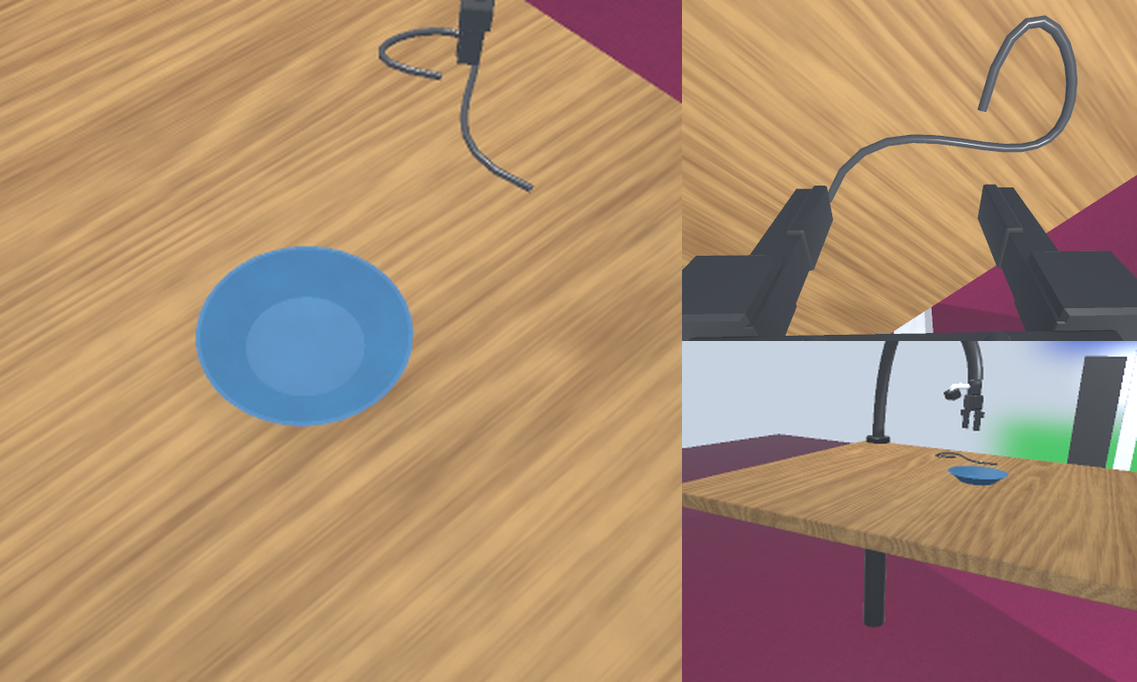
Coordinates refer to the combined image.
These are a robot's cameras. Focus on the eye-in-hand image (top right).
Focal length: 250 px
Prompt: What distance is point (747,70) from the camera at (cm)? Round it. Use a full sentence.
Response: From where the picture was taken, point (747,70) is about 17 cm away.

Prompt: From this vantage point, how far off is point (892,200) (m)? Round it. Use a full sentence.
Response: In camera coordinates, point (892,200) has a depth of 0.22 m.

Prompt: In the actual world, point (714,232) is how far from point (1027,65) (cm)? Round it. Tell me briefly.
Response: Straight-line distance, point (714,232) to point (1027,65): 30 cm.

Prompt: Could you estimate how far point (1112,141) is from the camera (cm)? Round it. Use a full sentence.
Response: The depth of point (1112,141) is 19 cm.

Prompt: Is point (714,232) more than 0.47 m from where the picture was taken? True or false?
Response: False

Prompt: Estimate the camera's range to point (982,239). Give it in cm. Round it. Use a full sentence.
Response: Point (982,239) has a depth from the camera of 24 cm.

